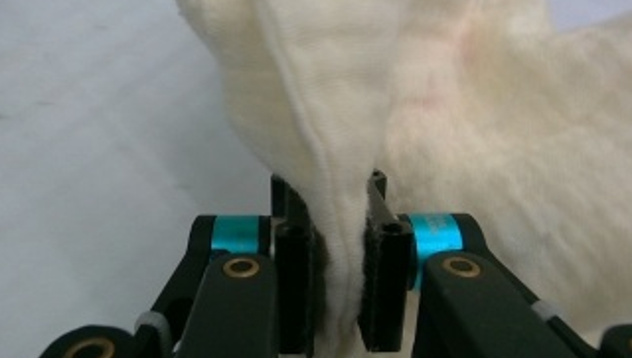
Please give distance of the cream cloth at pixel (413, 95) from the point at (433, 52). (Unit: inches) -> 0.9
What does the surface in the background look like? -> It is a plain, pale grey or whitish surface.
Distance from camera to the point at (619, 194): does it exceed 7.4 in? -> Nope.
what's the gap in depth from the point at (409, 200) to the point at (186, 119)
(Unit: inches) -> 1.5
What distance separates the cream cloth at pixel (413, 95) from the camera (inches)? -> 5.3
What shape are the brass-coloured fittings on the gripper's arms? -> They are round rings with a hole in the middle.
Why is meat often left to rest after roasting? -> Resting helps the meat keep more of its juices when it is cut.
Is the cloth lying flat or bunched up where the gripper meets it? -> It is bunched up into a raised fold between the jaws.
